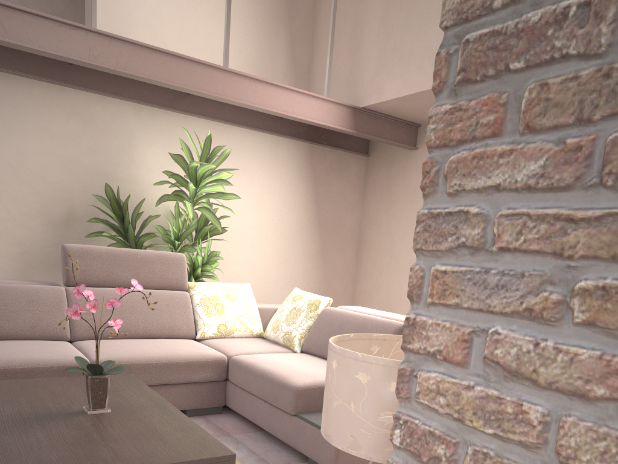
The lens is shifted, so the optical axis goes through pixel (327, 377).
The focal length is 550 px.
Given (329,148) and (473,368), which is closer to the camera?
(473,368)

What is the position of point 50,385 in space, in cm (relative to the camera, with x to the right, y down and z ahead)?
(-123, 3, 243)

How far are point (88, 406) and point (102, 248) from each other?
1725 millimetres

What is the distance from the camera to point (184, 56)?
3640mm

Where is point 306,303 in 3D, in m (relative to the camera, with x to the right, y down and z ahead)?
(-0.14, -0.51, 3.73)

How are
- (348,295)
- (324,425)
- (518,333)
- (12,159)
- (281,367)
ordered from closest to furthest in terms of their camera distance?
(518,333)
(324,425)
(281,367)
(12,159)
(348,295)

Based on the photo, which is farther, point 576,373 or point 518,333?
point 518,333

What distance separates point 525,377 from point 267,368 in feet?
7.88

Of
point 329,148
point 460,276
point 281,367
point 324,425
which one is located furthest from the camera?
point 329,148

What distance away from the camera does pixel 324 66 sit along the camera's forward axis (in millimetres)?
4887

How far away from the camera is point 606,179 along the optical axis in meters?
0.59

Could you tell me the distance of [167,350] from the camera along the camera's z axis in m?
3.21

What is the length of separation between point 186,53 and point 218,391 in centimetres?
295

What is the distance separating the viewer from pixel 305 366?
310 cm

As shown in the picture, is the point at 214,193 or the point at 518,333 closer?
the point at 518,333

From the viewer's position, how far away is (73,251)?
3.37m

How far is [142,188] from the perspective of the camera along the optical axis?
4.37 meters

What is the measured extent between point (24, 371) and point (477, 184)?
261cm

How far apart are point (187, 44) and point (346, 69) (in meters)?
1.31

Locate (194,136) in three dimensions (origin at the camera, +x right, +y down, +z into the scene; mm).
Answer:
(-1101, -1995, 4512)

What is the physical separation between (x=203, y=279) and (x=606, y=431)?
415 centimetres

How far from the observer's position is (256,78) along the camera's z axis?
396 cm

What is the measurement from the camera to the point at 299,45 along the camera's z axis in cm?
495
